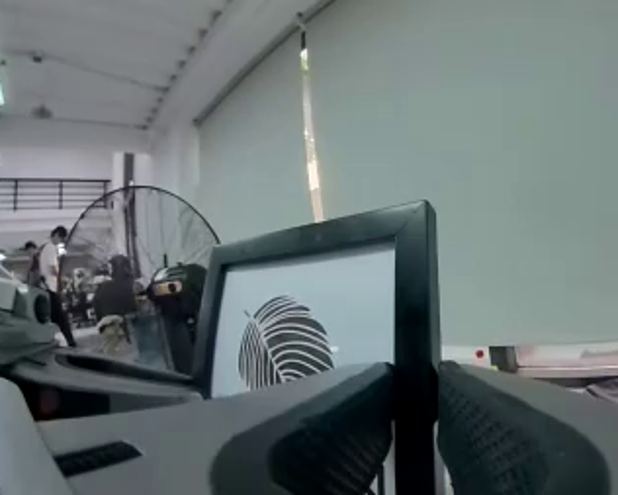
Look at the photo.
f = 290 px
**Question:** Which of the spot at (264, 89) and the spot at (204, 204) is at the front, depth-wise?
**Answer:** spot at (264, 89)

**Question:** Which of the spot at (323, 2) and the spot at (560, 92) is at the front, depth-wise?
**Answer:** spot at (560, 92)

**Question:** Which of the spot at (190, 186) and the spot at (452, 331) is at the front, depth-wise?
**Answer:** spot at (452, 331)

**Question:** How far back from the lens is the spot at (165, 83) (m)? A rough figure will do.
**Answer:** 3.1

